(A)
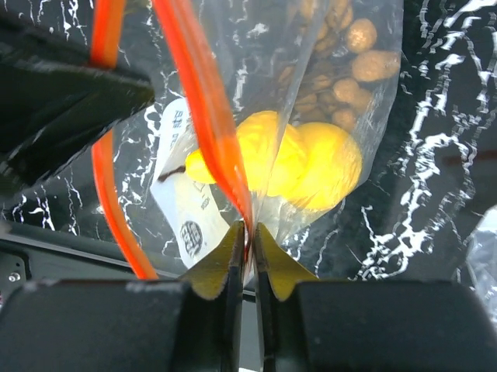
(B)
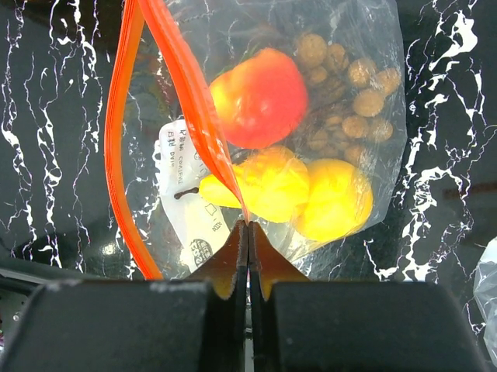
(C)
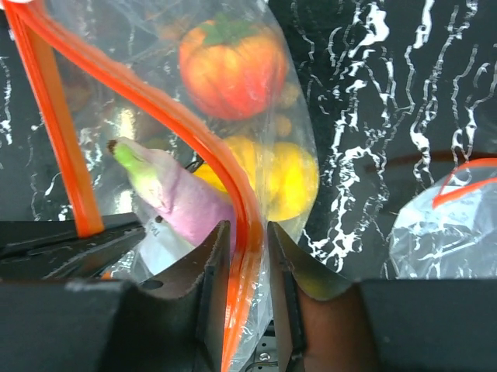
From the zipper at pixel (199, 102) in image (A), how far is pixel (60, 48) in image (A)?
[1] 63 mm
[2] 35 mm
[1] 63 mm
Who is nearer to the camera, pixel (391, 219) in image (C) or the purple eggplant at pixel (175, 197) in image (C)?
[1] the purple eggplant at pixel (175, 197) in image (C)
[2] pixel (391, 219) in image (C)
[1] the purple eggplant at pixel (175, 197) in image (C)
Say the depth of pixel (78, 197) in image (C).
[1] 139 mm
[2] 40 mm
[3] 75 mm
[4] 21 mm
[1] 139 mm
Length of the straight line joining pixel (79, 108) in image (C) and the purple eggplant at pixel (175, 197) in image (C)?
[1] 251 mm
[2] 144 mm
[1] 251 mm
